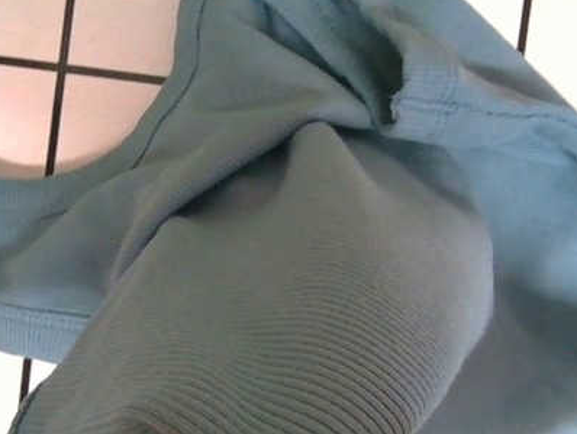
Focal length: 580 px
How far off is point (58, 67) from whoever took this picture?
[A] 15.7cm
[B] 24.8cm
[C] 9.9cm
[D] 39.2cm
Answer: B
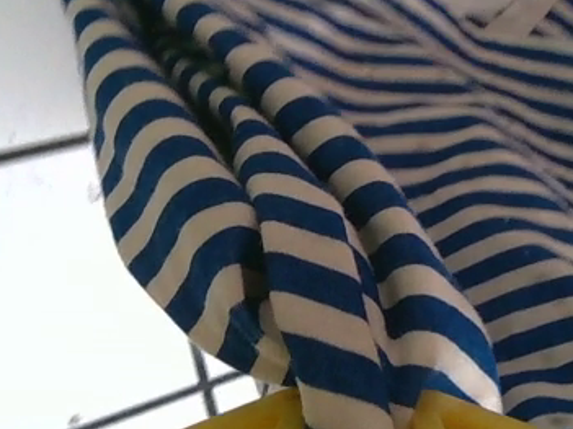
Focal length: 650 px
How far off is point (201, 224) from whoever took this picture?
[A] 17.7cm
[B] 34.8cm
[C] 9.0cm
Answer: C
